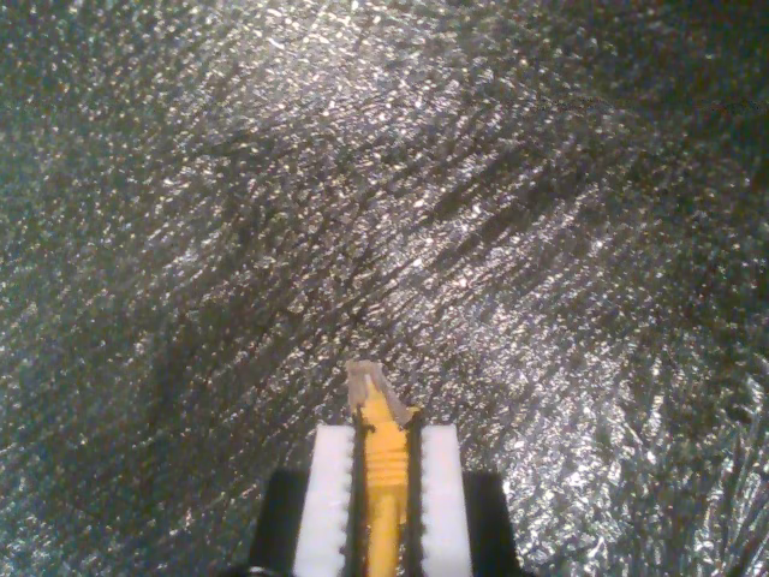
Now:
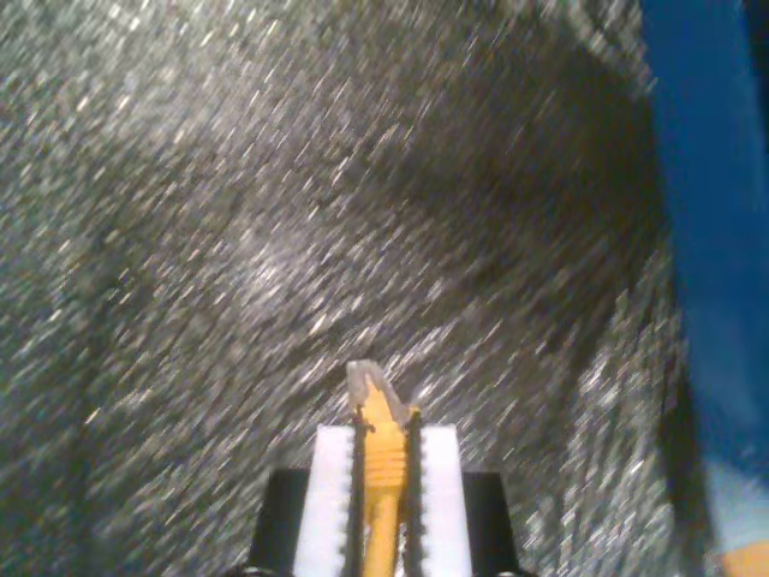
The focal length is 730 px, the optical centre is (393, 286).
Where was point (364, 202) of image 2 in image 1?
[520, 22]
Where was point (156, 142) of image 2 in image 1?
out of view
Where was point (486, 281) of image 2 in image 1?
[674, 110]
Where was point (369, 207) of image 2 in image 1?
[526, 27]
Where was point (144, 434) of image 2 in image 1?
[288, 301]
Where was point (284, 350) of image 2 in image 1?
[434, 203]
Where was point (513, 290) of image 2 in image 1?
[710, 119]
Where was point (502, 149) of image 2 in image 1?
out of view
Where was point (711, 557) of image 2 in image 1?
out of view
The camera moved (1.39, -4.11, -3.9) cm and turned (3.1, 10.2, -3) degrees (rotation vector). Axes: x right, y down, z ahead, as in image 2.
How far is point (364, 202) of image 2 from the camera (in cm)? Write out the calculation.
Same point in image 1: (520, 22)
Lens distortion: small
With the camera's turn undone = (520, 22) rotated by (-3.1, -10.2, 3) degrees = (400, 73)
Parallax in y = 73 - 202 = -129 px
Pixels from centre = 73 - 286 = -213 px
Depth = (focal length * move down - pixels from centre * move ahead) / parallax = (730 * (-4.11) - (-213) * (-3.9)) / (-129) = (-3000.3 - 830.7) / (-129) = -3831 / (-129) = 29.7 cm
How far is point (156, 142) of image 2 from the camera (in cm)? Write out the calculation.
Same point in image 1: out of view, so can't triangulate
Estimated depth: about 28.3 cm
